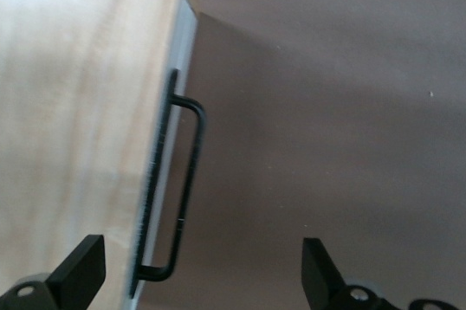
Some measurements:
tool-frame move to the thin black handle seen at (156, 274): Left by 50 millimeters, down by 73 millimeters, forward by 119 millimeters
